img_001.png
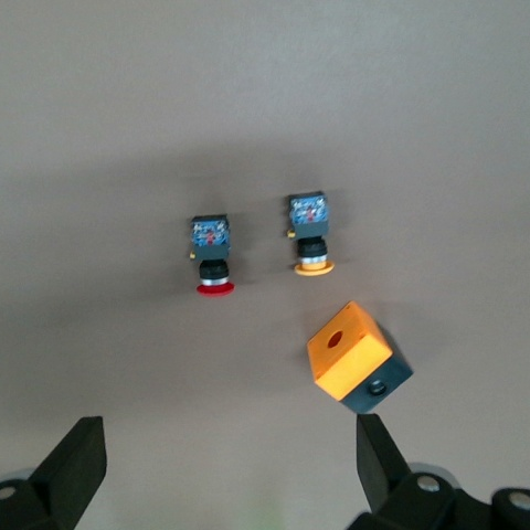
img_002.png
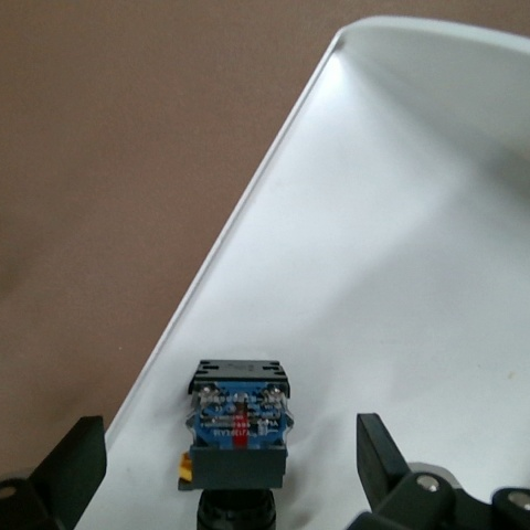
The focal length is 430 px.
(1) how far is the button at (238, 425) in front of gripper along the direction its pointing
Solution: 0.2 inches
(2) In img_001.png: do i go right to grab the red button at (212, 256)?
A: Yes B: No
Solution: B
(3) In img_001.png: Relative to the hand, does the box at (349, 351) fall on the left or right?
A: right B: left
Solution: A
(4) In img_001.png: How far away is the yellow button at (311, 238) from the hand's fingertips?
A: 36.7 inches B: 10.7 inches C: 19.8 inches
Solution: B
